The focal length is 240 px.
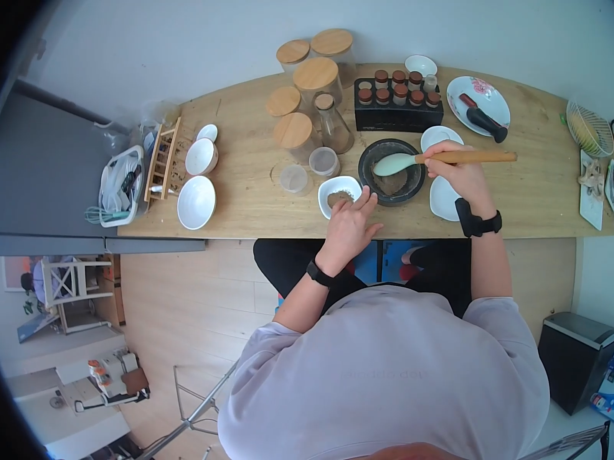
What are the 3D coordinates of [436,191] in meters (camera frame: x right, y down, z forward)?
(0.292, -0.090, 0.473)

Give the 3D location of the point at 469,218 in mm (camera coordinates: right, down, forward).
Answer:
(265, -20, 320)

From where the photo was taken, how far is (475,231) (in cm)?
31.0

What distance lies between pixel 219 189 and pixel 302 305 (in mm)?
442

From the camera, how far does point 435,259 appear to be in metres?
0.88

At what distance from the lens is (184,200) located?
628mm

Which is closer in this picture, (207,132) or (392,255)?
(207,132)

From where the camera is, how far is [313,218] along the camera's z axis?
1.888ft

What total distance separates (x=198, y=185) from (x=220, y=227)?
5.36 inches

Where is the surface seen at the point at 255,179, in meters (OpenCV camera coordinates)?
(-0.142, -0.138, 0.629)

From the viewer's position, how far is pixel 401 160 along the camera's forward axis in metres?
0.41

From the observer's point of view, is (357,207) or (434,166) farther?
(357,207)

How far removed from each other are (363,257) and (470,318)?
76.5 centimetres

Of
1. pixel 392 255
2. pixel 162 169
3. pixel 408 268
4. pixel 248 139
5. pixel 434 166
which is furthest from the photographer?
pixel 392 255

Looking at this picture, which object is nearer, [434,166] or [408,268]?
[434,166]

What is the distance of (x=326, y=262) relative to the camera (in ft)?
1.28

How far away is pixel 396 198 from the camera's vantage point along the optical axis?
17.35 inches

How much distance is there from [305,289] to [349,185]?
0.27m

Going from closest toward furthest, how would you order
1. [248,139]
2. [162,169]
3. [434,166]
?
[434,166] < [248,139] < [162,169]

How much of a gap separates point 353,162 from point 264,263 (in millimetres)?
401

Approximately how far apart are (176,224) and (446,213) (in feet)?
2.58

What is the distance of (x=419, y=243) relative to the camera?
1.02m

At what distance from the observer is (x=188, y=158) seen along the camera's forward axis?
62.3 centimetres
